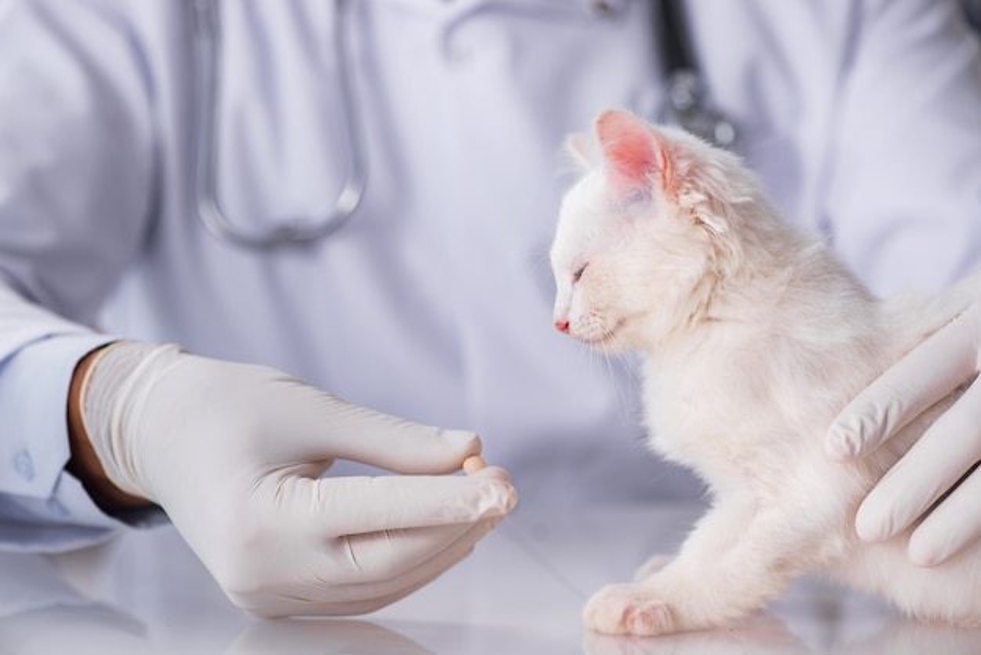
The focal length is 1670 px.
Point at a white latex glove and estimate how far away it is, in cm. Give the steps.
Pixel: (278, 484)
Edges: (83, 397), (472, 547)
Size in the image = √((472 − 83)² + (547 − 397)²) = 417 px
Physical size ≈ 16.7 cm
Depth = focal length × physical size ÷ size in the image = 1670 × 16.7 ÷ 417 = 66.9 cm
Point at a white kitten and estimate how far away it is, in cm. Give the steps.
Pixel: (740, 379)
Edges: (618, 112), (914, 615)
Size in the image = √((914 − 618)² + (615 − 112)²) = 584 px
Physical size ≈ 22.4 cm
Depth = focal length × physical size ÷ size in the image = 1670 × 22.4 ÷ 584 = 64.1 cm
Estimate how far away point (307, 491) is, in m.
0.657
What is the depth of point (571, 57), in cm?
96.7
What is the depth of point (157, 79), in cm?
94.0
